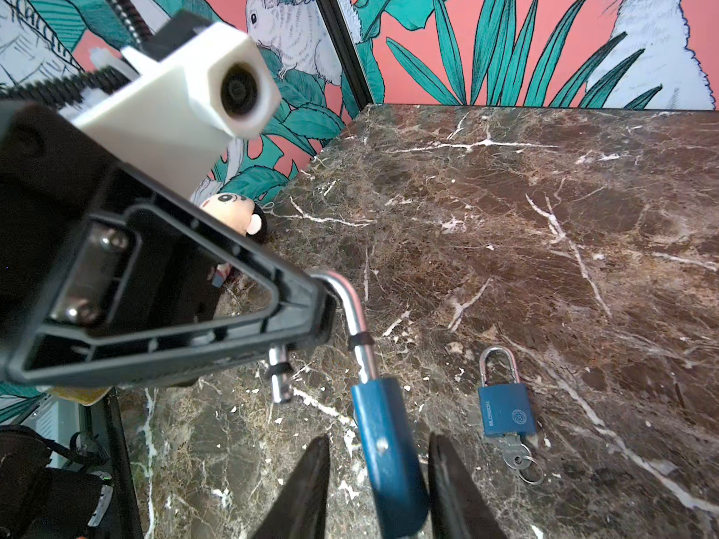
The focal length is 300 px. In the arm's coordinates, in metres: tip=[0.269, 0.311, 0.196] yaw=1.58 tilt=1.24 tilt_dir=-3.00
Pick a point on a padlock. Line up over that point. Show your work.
Padlock: at (387, 448)
Spot straight below the gripper: (372, 452)
Gap right in the picture ≈ 0.009 m
Gap up in the picture ≈ -0.004 m
Picture right, in the arm's axes = (cos(yaw), sin(yaw)) = (cos(1.58), sin(1.58)) = (-0.009, 1.000)
Picture up, in the arm's axes = (-sin(yaw), cos(yaw)) = (-1.000, -0.009)
Move = gap right · picture right + gap up · picture up = 0.009 · (-0.009, 1.000) + (-0.004) · (-1.000, -0.009) = (0.004, 0.009) m
Goal = tip + move = (0.269, 0.311) + (0.004, 0.009) = (0.273, 0.320) m
Length of the move = √(0.004² + 0.009²) = 0.010 m
Already lined up (within 0.02 m)? 0.010 < 0.02, so yes
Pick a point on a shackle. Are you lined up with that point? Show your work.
Shackle: at (359, 322)
Spot straight below the gripper: (372, 452)
Gap right in the picture ≈ 0.006 m (measured in the arm's xy plane; from this camera angle, the point appears left of the landing spot)
Gap up in the picture ≈ 0.026 m
Picture right, in the arm's axes = (cos(yaw), sin(yaw)) = (cos(1.58), sin(1.58)) = (-0.009, 1.000)
Picture up, in the arm's axes = (-sin(yaw), cos(yaw)) = (-1.000, -0.009)
Move = gap right · picture right + gap up · picture up = 0.006 · (-0.009, 1.000) + 0.026 · (-1.000, -0.009) = (-0.026, 0.006) m
Goal = tip + move = (0.269, 0.311) + (-0.026, 0.006) = (0.243, 0.317) m
Length of the move = √((-0.026)² + 0.006²) = 0.027 m
Lined up (within 0.02 m)? 0.027 ≥ 0.02, so no
